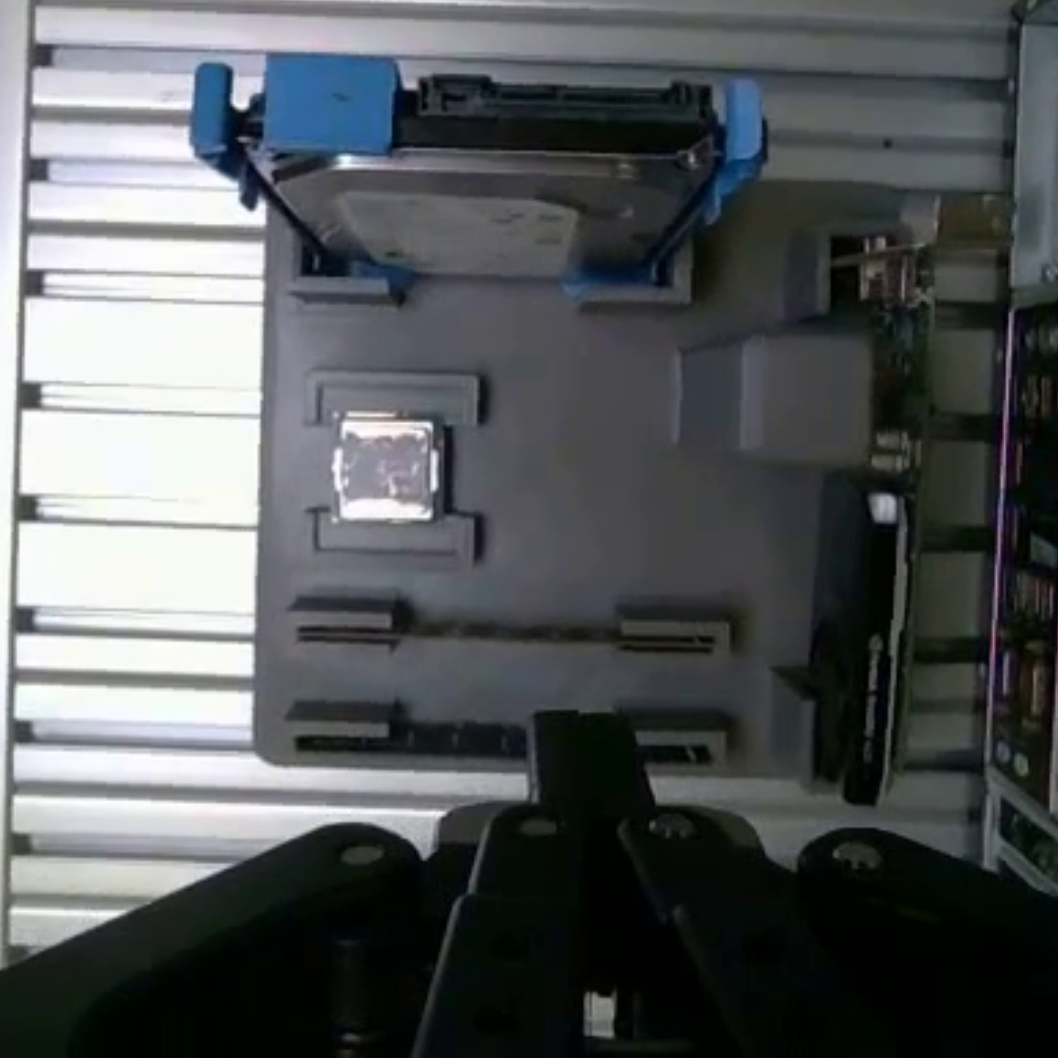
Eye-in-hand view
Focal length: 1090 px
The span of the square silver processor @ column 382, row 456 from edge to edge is 4cm.
